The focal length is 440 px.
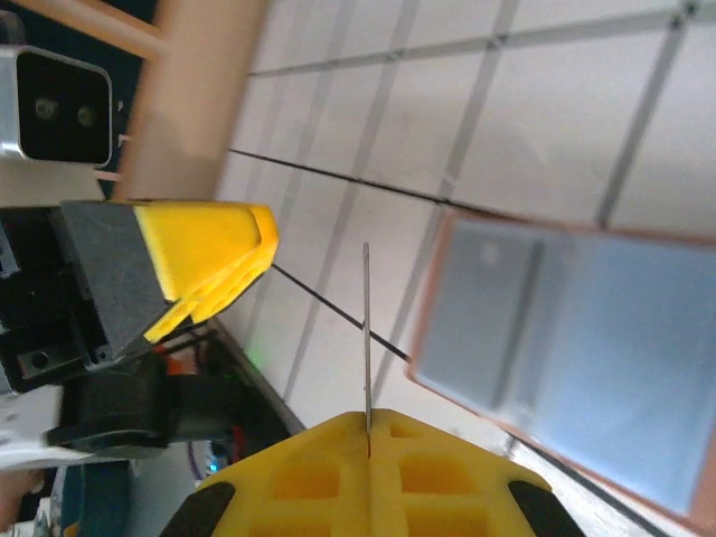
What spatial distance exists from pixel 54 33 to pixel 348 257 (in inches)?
19.26

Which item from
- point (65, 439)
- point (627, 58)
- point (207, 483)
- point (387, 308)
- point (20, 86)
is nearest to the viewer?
point (207, 483)

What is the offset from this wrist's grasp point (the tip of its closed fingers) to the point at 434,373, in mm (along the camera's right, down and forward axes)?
(41, 21, 153)

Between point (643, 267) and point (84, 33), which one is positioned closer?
point (643, 267)

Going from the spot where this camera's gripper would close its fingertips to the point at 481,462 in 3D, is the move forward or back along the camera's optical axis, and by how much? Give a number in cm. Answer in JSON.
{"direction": "back", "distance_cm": 2.5}

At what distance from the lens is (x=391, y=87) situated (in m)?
0.337

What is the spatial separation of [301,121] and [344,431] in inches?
16.09

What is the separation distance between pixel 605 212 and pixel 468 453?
0.167 metres

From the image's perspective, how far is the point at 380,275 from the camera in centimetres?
31.1

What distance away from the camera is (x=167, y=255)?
0.147m

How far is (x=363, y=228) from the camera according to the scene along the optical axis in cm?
33.5

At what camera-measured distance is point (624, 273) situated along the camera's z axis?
180 millimetres

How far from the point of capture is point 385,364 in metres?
0.292

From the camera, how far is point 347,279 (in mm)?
340

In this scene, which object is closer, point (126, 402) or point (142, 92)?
point (126, 402)

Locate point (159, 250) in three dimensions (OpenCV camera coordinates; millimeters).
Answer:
(-66, -8, 146)

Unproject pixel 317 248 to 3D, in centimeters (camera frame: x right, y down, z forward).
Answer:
(-3.5, -2.1, 38.1)

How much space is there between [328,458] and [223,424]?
0.373m

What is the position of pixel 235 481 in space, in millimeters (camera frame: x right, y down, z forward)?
(-18, 31, 64)

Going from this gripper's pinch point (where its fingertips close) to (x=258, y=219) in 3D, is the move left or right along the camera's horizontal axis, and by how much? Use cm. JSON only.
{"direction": "left", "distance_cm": 3.9}

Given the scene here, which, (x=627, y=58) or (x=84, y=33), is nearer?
(x=627, y=58)

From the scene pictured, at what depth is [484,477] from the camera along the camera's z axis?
0.064m

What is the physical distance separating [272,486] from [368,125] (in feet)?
1.057

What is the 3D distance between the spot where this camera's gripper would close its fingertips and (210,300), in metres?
0.112

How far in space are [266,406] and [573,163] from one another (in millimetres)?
309

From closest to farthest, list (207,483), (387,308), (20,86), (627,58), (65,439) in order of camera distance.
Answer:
(207,483)
(20,86)
(627,58)
(387,308)
(65,439)

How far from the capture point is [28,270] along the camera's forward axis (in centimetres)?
15.8
